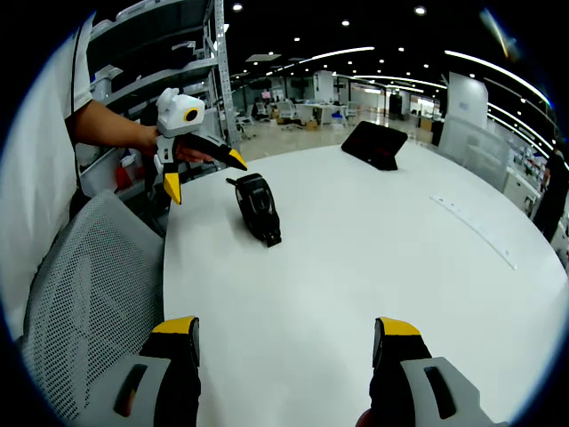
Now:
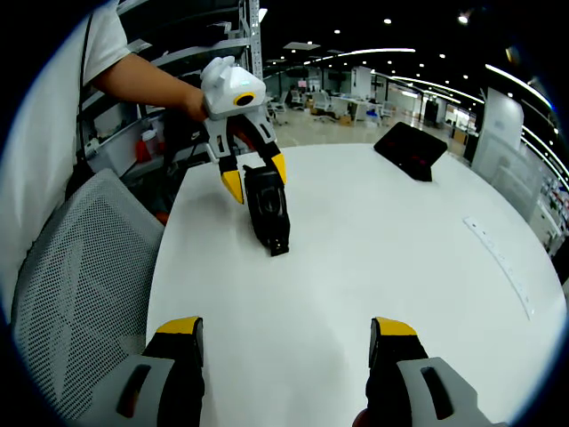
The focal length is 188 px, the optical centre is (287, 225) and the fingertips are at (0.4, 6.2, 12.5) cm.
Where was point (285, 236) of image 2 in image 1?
[277, 229]
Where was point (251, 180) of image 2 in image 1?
[241, 185]
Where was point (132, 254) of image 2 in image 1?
[139, 268]
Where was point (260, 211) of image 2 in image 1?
[254, 209]
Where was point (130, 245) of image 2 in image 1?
[136, 259]
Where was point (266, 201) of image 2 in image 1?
[258, 200]
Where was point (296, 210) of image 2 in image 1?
[281, 209]
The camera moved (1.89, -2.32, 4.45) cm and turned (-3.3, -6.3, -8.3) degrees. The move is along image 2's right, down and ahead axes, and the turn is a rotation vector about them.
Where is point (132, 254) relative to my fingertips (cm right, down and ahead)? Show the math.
Match in image 1: (139, 268)
Lens distortion: too large to triangulate
Depth ≈ 21.6 cm
Right of the camera ≈ -24.0 cm
Down from the camera ≈ 4.5 cm
From the fingertips = (right, down, depth) - fingertips = (-24.0, 4.5, 21.6) - (0.4, 6.2, 12.5) = (-24.4, -1.7, 9.1) cm
If I closed now, would that point be between the fingertips? no
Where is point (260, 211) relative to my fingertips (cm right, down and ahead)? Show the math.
Match in image 1: (254, 209)
Lens distortion: small
With the camera's turn undone = (254, 209) rotated by (3.3, 6.3, 8.3) degrees = (278, 195)
Shift in x = 278 - 260 = 18 px
Pixels from centre = 278 - 287 = -9 px
Depth = (focal length · move right - pixels from centre · move ahead) / shift = (188 · 1.89 - (-9) · 4.45) / 18 = (355.32 - (-40.05)) / 18 = 395.37 / 18 = 22.0 cm
Right of the camera = (x - centre x) · depth / focal length = (260 - 287) · 22.0 / 188 = -3.2 cm
Down from the camera = (y - centre y) · depth / focal length = (211 - 225) · 22.0 / 188 = -1.6 cm
From the fingertips = (right, down, depth) - fingertips = (-3.2, -1.6, 22.0) - (0.4, 6.2, 12.5) = (-3.6, -7.8, 9.5) cm
If I closed now, would that point be between the fingertips? no
